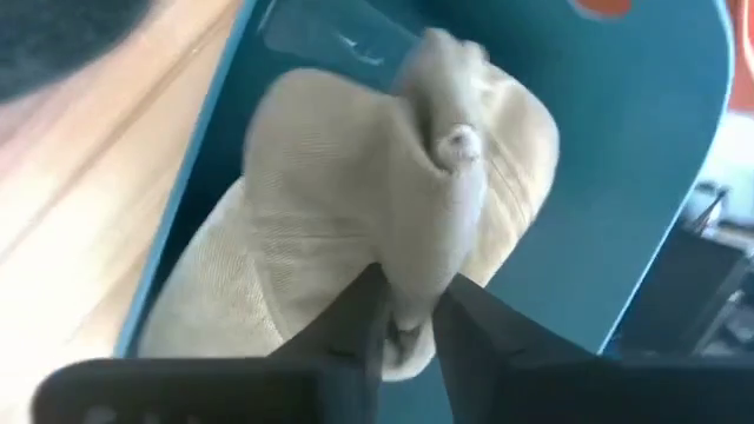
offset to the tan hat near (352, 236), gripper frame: left by 1.7 centimeters, up by 1.0 centimeters, forward by 0.7 centimeters
